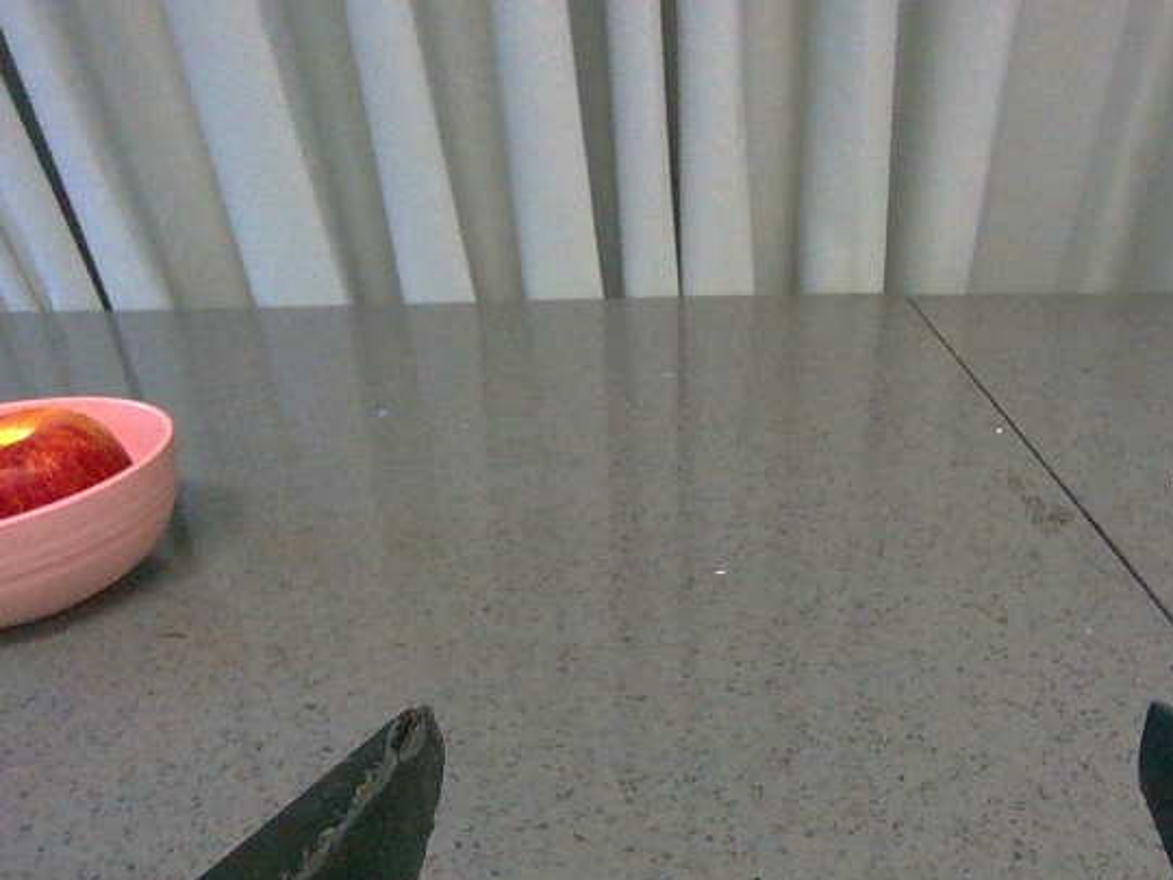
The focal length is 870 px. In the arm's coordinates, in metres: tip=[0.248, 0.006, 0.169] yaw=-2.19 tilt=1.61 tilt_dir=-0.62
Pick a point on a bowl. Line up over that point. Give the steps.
Bowl: pixel (79, 546)
Going straight down, the gripper lands: below the image
Offset right in the image ≈ -0.227 m
Offset up in the image ≈ 0.183 m
Image right, in the arm's axes = (cos(yaw), sin(yaw)) = (cos(-2.19), sin(-2.19)) = (-0.580, -0.814)
Image up, in the arm's axes = (-sin(yaw), cos(yaw)) = (0.814, -0.580)
Move = offset right × image right + offset up × image up = -0.227 × (-0.580, -0.814) + 0.183 × (0.814, -0.580) = (0.281, 0.079) m
New position = tip + move = (0.248, 0.006) + (0.281, 0.079) = (0.529, 0.085) m
Distance to move = √(0.281² + 0.079²) = 0.292 m
Lined up to begin with (within 0.02 m)? 0.292 ≥ 0.02, so no
